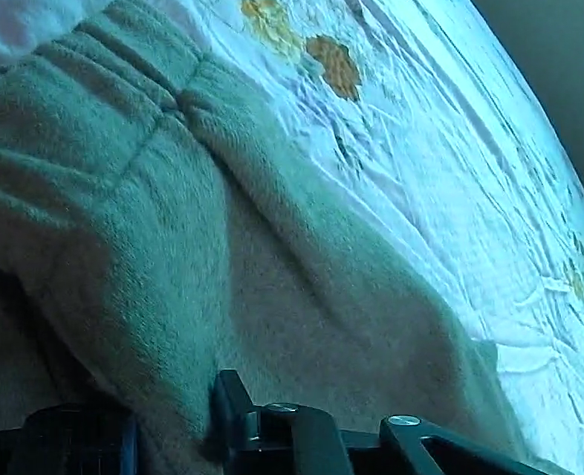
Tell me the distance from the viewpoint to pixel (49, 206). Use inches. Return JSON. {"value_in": 4.8}
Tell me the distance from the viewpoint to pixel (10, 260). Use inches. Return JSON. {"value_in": 4.8}
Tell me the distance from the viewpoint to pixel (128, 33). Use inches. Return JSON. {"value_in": 7.6}
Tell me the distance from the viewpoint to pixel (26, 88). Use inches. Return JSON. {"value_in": 5.7}
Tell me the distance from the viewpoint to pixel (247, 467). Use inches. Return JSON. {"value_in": 3.9}
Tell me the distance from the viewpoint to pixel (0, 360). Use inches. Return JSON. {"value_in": 5.1}
